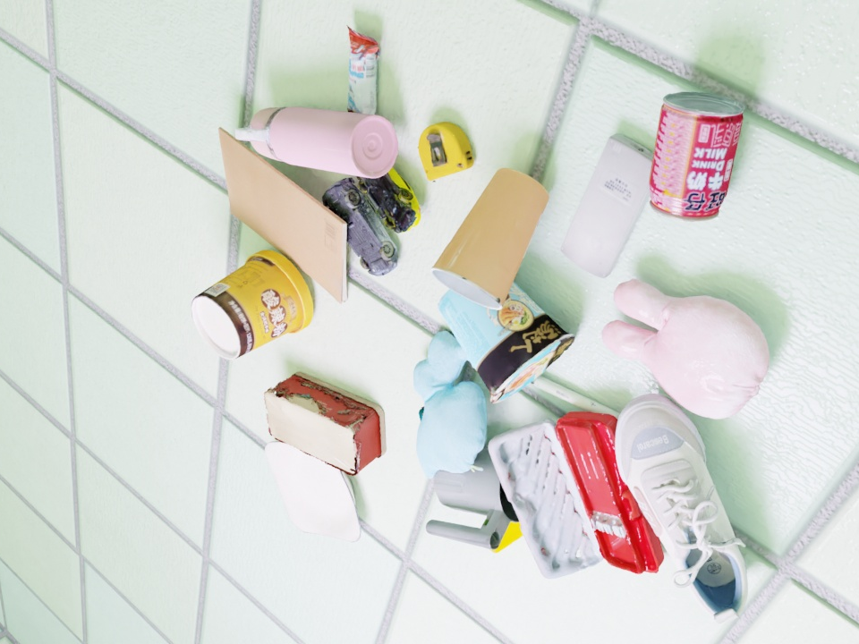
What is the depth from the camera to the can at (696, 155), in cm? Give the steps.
Edges: (705, 92), (683, 217)
Actual span across the view: about 10.6 cm
Span in the image = sqrt((705 - 683)^2 + (217 - 92)^2) = 127 px
Focal length: about 820 px
Distance from the camera = focal length * actual span / span in the image = 820 * 10.6 / 127 = 68.4 cm
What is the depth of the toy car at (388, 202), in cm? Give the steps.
Edges: (365, 178), (402, 232)
Actual span across the view: about 7.3 cm
Span in the image = sqrt((402 - 365)^2 + (232 - 178)^2) = 65 px
Distance from the camera = focal length * actual span / span in the image = 820 * 7.3 / 65 = 92.1 cm
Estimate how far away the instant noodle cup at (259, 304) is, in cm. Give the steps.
Edges: (209, 342), (302, 274)
Actual span across the view: about 14.9 cm
Span in the image = sqrt((302 - 209)^2 + (342 - 274)^2) = 115 px
Distance from the camera = focal length * actual span / span in the image = 820 * 14.9 / 115 = 106.2 cm
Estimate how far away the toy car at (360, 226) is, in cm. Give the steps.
Edges: (336, 182), (391, 271)
Actual span across the view: about 12.2 cm
Span in the image = sqrt((391 - 336)^2 + (271 - 182)^2) = 105 px
Distance from the camera = focal length * actual span / span in the image = 820 * 12.2 / 105 = 95.3 cm
